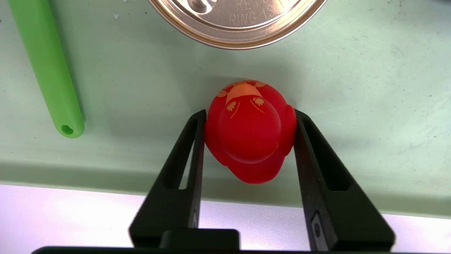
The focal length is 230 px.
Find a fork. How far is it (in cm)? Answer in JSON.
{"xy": [49, 74], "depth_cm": 10.2}
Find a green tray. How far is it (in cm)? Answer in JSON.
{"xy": [352, 106], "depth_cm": 12.0}
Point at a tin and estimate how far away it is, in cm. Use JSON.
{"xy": [236, 21], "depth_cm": 7.1}
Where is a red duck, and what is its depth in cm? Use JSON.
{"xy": [249, 135], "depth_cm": 9.5}
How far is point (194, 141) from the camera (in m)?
0.10
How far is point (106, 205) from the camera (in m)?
0.15
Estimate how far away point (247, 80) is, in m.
0.11
